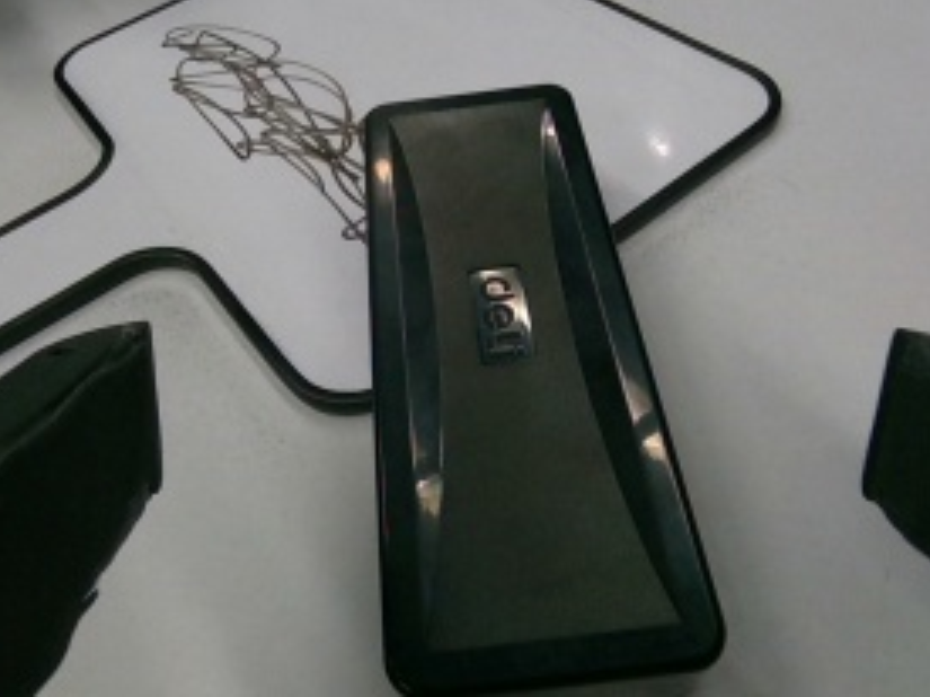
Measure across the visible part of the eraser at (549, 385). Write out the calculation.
Real size ≈ 4.7 cm
Edges: (377, 405), (649, 374)
Size in pixels = √((649 − 377)² + (405 − 374)²) = 274 px
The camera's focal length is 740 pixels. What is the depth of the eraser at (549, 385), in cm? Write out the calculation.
Depth = focal length × real size ÷ size in pixels = 740 × 4.7 ÷ 274 = 12.7 cm
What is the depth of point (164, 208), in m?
0.210
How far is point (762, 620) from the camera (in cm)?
12.6
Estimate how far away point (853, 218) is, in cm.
18.0
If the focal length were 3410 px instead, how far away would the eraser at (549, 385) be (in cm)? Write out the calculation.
Depth = focal length × real size ÷ size in pixels = 3410 × 4.7 ÷ 274 = 58.5 cm
